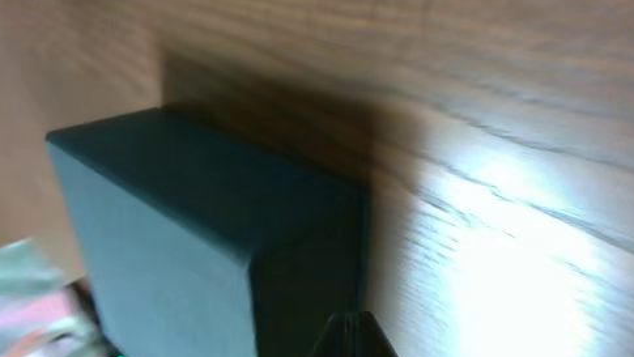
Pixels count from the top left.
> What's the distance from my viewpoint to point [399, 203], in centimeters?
Around 22.4cm.
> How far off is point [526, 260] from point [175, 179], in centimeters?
18.5cm
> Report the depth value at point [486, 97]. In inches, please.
Estimated at 6.9in.
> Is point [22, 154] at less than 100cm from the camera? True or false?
true
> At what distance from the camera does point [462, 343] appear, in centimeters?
22.6cm from the camera.
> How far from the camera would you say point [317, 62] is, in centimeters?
It's 23.0cm away.
